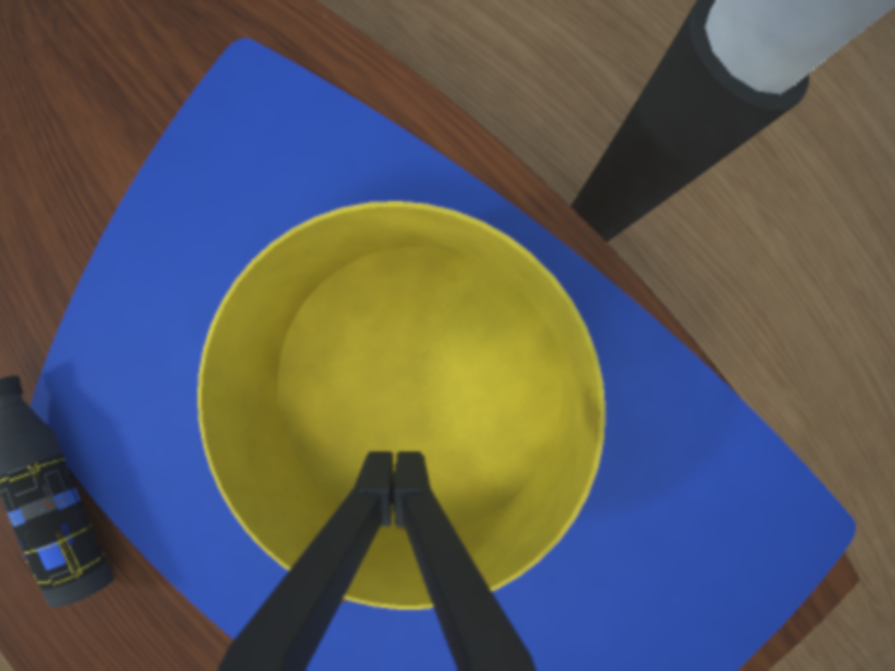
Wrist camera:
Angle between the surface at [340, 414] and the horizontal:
0°
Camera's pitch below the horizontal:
84°
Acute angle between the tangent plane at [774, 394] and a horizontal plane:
0°
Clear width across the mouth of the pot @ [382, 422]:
17 centimetres
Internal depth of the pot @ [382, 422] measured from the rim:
7 centimetres
